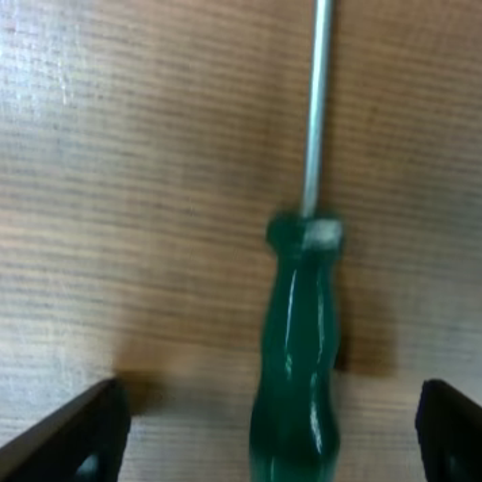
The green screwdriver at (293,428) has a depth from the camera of 0.09 m.
